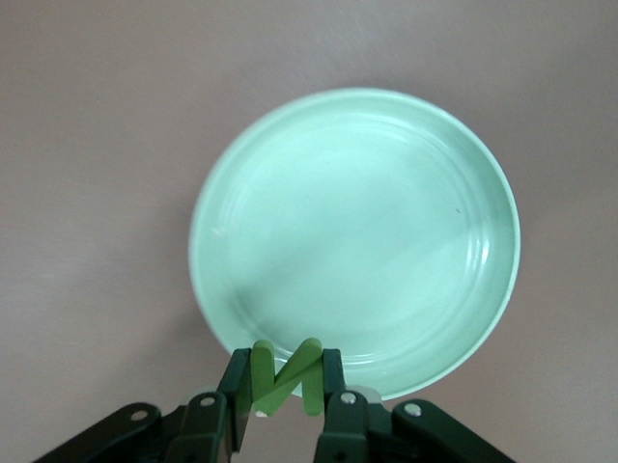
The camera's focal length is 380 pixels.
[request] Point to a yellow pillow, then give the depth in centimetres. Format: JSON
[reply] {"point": null, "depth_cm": null}
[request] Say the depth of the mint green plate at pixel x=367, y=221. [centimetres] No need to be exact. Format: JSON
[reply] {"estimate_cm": 24}
